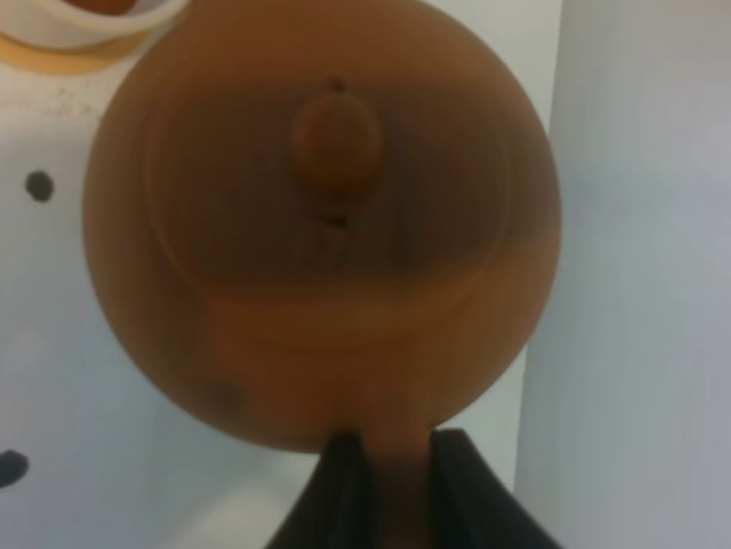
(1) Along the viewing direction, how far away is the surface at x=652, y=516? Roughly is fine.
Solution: 392 mm from the camera.
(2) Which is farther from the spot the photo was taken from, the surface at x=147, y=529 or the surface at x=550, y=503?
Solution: That would be the surface at x=550, y=503.
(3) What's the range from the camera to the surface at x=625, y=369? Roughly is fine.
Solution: 400 mm from the camera.
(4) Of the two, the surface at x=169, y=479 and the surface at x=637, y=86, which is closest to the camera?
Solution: That's the surface at x=169, y=479.
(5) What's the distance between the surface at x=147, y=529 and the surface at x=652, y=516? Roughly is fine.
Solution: Straight line: 276 mm.
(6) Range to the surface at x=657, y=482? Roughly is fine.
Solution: Roughly 390 mm from the viewpoint.
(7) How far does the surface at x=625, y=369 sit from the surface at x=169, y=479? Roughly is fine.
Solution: 260 mm
